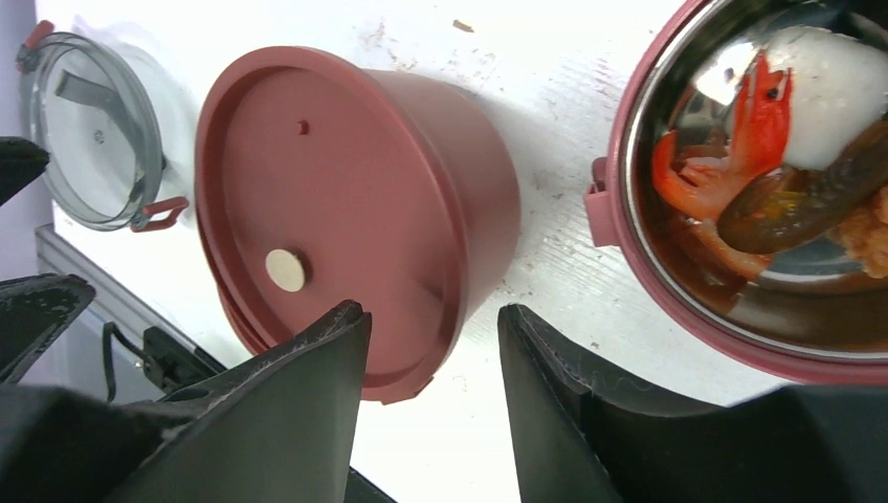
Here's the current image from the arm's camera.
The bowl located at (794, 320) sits 15 centimeters from the gripper's fingertips.
